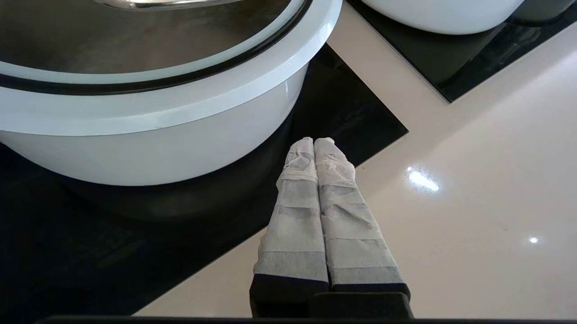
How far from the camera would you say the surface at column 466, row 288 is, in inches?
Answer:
10.9 inches, roughly.
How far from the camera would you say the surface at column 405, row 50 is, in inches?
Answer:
15.8 inches, roughly.
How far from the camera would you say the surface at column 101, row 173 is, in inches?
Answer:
8.9 inches, roughly.
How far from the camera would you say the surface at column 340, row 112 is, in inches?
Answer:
13.4 inches, roughly.
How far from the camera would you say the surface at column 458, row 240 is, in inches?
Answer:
11.7 inches, roughly.
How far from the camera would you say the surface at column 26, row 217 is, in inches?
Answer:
9.5 inches, roughly.
